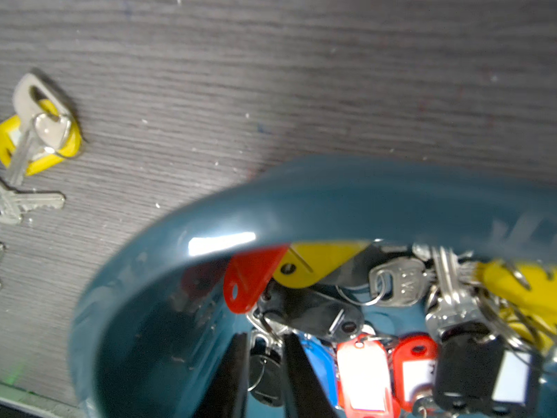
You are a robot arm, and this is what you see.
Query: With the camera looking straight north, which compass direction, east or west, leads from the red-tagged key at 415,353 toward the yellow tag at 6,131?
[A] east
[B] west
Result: B
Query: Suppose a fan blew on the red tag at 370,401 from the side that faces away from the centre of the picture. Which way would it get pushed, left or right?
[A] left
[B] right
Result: A
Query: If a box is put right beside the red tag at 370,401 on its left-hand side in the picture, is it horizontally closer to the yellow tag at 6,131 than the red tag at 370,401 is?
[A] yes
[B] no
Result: A
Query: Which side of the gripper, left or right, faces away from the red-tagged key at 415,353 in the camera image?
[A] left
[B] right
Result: A
